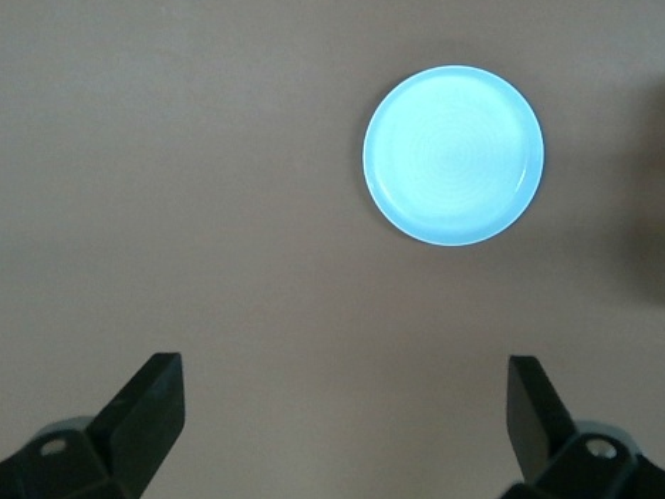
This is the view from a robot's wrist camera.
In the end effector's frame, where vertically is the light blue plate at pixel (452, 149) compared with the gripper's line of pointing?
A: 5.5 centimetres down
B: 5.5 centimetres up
B
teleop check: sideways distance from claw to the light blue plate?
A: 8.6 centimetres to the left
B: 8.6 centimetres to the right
B
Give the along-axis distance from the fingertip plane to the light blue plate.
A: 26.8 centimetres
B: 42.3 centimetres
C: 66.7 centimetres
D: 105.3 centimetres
B
